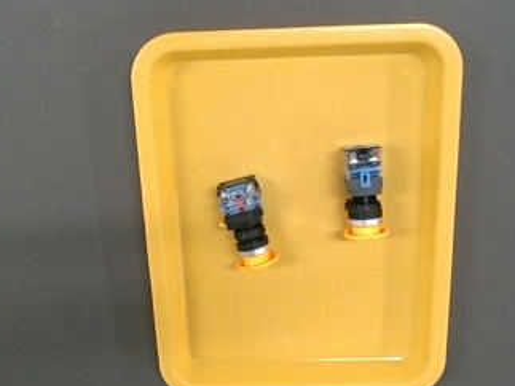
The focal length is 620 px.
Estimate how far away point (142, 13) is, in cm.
51.1
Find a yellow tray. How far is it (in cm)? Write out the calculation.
Pixel: (346, 316)
Opposite edges: (145, 218), (452, 208)
Size in the image = sqrt((452 - 145)^2 + (218 - 208)^2) = 307 px
True size: about 26.3 cm
Distance from the camera = focal length * true size / size in the image = 620 * 26.3 / 307 = 53.1 cm
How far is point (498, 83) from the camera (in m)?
0.514
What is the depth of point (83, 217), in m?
0.568
